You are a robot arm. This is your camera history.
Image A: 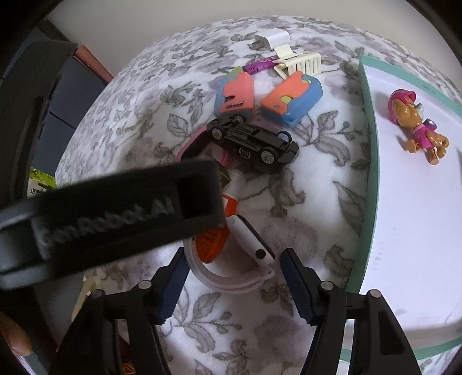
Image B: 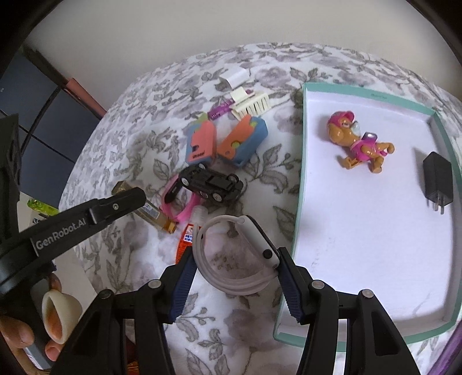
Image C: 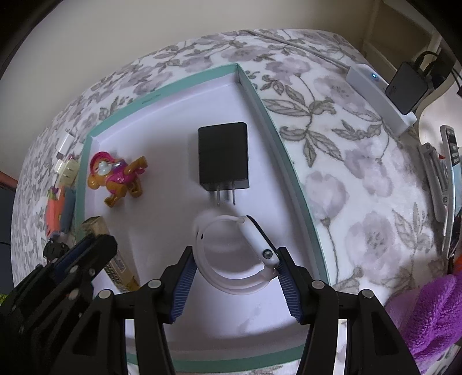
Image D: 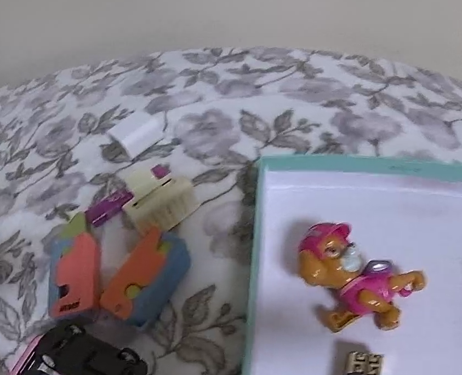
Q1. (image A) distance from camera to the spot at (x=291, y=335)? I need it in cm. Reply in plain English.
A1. Around 10.1 centimeters.

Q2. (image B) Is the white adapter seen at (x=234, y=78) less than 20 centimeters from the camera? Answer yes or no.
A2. No.

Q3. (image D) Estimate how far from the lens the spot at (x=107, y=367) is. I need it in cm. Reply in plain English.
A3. Depth: 16.5 centimeters.

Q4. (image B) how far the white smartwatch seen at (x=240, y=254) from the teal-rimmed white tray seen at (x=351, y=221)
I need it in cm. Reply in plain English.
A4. They're about 11.7 centimeters apart.

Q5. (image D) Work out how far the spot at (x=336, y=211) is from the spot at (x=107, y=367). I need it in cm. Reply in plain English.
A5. About 19.0 centimeters apart.

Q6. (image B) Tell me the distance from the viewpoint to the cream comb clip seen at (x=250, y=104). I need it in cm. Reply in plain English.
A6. Around 20.5 centimeters.

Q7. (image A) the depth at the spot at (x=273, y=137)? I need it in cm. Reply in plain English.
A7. That's 12.4 centimeters.

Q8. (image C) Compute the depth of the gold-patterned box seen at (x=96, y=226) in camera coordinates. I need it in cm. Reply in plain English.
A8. About 10.7 centimeters from the camera.

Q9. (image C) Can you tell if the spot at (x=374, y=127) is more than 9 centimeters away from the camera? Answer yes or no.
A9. Yes.

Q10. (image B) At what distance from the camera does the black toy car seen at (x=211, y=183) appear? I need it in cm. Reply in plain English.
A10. About 18.2 centimeters from the camera.

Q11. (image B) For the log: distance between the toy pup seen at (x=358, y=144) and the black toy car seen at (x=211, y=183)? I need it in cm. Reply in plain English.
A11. My estimate is 15.9 centimeters.

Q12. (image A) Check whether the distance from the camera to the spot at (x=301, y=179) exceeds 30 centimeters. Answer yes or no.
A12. No.

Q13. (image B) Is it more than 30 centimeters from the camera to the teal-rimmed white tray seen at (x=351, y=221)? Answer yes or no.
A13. No.

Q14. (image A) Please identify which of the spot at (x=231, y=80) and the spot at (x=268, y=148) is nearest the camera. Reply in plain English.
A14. That would be the spot at (x=268, y=148).

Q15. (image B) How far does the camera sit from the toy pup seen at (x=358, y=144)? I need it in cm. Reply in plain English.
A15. About 13.9 centimeters.

